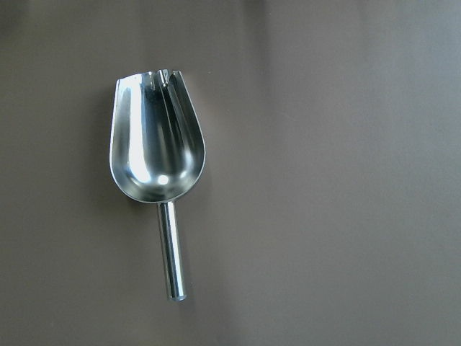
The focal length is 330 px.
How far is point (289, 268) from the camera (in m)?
0.363
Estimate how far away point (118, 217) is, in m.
0.373
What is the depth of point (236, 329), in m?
0.366
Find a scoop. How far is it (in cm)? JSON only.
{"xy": [157, 145], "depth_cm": 35.2}
